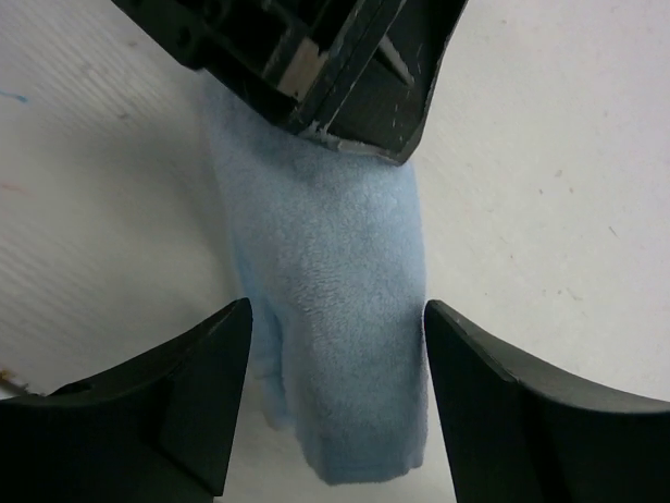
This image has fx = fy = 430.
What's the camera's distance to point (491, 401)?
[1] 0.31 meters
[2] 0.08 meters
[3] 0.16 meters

2

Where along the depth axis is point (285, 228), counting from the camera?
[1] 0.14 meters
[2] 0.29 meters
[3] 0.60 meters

1

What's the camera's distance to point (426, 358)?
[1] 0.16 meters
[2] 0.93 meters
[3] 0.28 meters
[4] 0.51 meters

1

